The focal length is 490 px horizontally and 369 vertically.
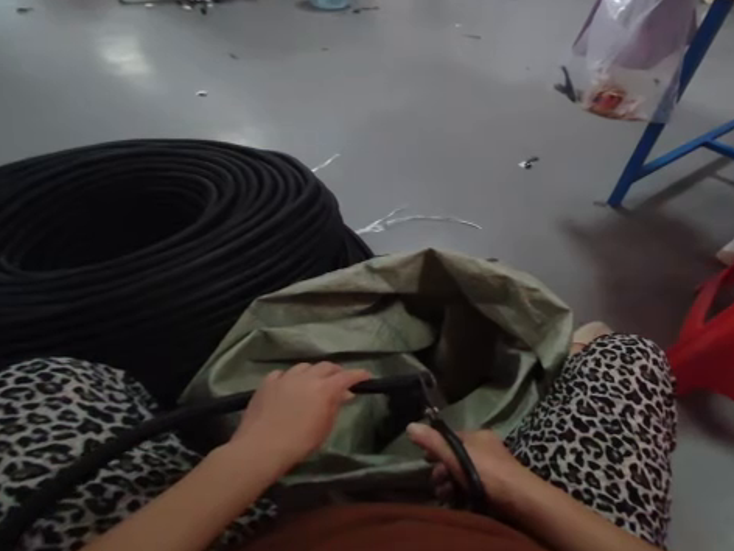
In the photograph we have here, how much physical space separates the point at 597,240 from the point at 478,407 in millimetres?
726

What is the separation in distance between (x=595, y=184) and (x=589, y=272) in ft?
1.490

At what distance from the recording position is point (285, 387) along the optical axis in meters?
0.464

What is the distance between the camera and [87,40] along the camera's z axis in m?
2.130

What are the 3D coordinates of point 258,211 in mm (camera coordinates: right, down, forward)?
(-178, -151, 898)

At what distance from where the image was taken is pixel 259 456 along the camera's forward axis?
41.4 centimetres

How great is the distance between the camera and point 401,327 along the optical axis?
84.4 cm

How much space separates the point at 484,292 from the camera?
775 millimetres

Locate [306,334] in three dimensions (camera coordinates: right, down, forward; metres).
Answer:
(-0.075, 0.103, 0.749)

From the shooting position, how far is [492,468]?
0.424 metres

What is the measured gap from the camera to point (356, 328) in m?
0.808

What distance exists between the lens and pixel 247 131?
162.2cm

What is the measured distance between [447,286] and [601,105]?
65.3 cm

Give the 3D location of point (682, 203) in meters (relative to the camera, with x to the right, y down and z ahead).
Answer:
(0.927, -0.274, 1.271)

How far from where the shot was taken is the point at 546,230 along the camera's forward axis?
3.966 feet
